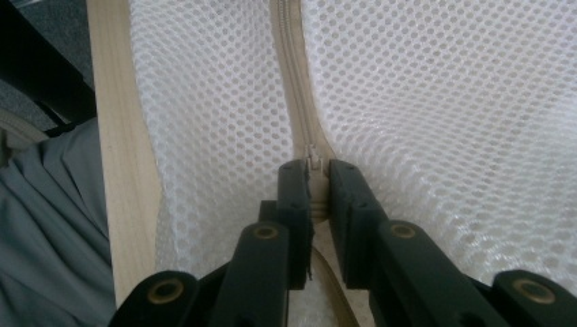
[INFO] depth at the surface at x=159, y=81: 101 mm
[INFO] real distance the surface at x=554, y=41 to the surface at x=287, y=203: 148 mm
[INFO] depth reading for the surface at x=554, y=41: 131 mm
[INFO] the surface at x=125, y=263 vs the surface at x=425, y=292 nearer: the surface at x=425, y=292
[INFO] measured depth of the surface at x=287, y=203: 72 mm
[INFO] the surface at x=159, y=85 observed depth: 101 mm
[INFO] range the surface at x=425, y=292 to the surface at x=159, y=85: 97 mm
